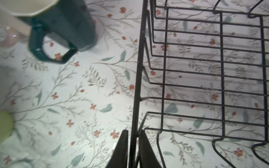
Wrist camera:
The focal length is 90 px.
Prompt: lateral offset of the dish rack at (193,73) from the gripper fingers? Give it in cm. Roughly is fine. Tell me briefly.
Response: Maybe 13 cm right.

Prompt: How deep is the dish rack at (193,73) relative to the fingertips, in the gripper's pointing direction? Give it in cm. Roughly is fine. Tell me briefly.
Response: 12 cm ahead.

